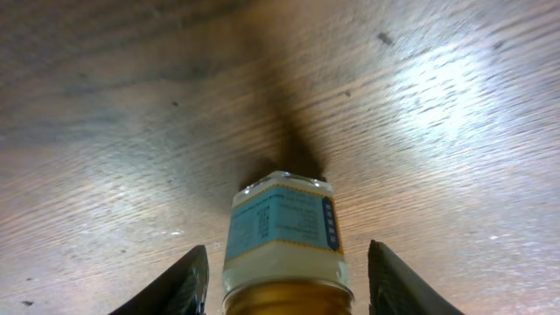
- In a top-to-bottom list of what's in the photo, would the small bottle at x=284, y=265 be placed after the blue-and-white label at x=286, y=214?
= yes
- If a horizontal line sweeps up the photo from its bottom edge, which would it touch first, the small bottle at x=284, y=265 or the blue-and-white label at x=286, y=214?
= the small bottle
